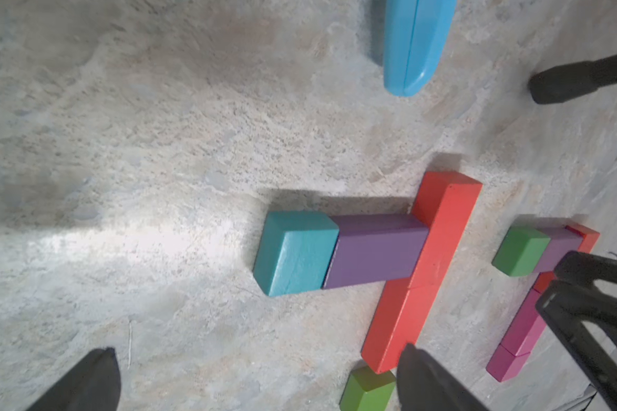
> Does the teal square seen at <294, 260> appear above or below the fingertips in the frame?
above
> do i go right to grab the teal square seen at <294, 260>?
yep
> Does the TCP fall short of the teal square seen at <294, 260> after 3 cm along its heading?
yep
